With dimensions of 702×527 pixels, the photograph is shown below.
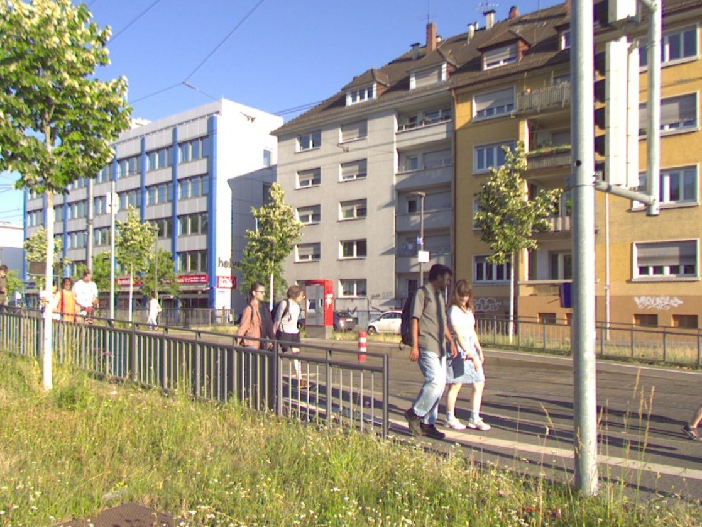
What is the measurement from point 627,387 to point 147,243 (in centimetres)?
2522

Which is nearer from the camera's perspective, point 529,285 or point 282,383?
point 282,383

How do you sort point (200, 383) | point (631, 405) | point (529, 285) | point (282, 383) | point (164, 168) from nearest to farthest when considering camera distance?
point (282, 383) → point (200, 383) → point (631, 405) → point (529, 285) → point (164, 168)

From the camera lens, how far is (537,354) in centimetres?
1740

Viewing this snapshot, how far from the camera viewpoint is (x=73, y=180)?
787 cm

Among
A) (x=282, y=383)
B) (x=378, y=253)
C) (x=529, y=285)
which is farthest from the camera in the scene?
(x=378, y=253)

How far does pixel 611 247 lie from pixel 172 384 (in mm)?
29039

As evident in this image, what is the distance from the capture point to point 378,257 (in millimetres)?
43696

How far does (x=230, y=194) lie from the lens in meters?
55.7

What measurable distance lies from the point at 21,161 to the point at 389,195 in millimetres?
36850

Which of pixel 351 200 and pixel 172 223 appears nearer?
pixel 351 200

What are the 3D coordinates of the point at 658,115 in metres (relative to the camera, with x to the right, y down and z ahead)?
(2.93, -1.38, 6.46)

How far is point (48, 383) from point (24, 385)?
441mm

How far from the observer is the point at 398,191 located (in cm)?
4352

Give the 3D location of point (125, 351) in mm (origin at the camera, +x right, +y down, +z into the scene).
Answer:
(-3279, 1233, 8766)

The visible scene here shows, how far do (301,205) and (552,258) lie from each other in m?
19.1

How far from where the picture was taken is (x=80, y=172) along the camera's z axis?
779cm

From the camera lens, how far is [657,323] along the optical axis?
103ft

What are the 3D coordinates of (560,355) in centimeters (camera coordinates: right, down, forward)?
(568, 246, 1781)

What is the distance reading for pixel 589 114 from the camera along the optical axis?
506 centimetres

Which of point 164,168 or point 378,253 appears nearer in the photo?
point 378,253

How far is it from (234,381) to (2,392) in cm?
341

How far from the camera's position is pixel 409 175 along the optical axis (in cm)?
4265
